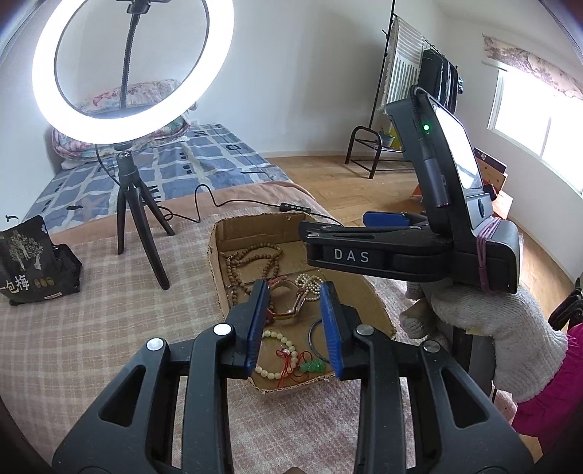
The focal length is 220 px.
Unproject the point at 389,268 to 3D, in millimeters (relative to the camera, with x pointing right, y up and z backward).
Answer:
(50, -20, -107)

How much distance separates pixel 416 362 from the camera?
6.2 centimetres

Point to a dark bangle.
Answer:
(314, 337)

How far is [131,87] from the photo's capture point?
0.651m

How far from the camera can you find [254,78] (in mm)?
1323

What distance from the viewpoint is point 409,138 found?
0.334ft

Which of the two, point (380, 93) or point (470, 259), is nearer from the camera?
point (470, 259)

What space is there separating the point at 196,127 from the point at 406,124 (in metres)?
1.428

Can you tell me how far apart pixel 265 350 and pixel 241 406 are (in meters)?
0.077

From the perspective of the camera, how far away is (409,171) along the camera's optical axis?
2.167 meters

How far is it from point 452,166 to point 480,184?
3.9 cm

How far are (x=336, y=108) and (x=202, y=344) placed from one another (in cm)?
209.6

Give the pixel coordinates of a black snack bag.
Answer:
(32, 263)

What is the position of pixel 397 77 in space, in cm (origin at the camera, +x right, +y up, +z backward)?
(87.3, 125.7, -139.5)

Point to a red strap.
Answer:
[287, 302]

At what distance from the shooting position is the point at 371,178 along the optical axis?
67.43 inches

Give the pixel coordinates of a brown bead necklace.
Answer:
(250, 257)

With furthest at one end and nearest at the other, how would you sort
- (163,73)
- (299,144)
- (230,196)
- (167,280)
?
(299,144), (163,73), (230,196), (167,280)

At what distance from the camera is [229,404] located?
0.589ft

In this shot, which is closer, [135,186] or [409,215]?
[409,215]

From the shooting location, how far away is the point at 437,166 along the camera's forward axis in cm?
9.1

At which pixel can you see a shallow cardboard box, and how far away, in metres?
[222, 233], 0.351 metres

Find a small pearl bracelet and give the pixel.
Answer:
(310, 284)
